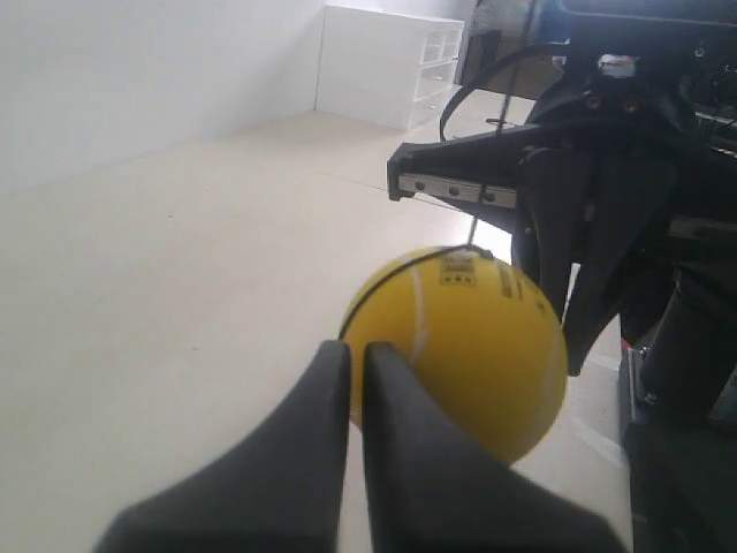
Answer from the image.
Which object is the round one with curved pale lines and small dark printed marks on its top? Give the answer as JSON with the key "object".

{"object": "ball"}

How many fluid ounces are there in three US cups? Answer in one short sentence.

Three US cups hold 24 US fluid ounces.

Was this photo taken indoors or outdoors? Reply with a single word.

Indoors

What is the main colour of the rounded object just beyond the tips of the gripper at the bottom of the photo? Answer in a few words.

Bright yellow

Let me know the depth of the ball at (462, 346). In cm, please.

12.9

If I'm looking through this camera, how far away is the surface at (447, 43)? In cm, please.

123.9

